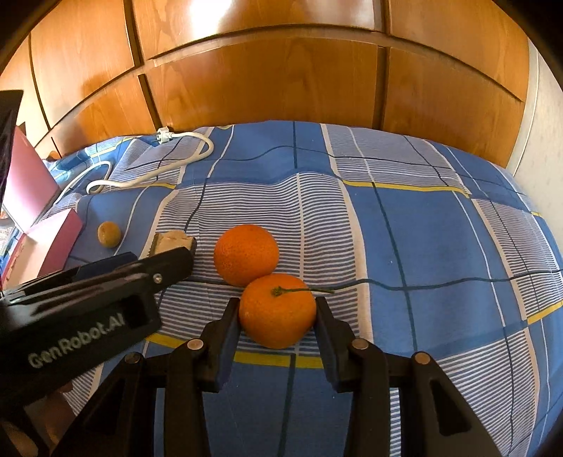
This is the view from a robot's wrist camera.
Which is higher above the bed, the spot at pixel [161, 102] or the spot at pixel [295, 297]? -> the spot at pixel [161, 102]
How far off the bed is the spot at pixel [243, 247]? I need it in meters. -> roughly 0.029 m
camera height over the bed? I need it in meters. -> roughly 0.119 m
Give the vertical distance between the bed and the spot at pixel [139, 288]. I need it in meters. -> roughly 0.066 m
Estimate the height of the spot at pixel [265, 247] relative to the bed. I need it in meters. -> roughly 0.026 m
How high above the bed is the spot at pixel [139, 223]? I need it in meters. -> roughly 0.000 m
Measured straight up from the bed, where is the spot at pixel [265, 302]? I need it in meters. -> roughly 0.028 m
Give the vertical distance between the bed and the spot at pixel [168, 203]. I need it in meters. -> roughly 0.000 m
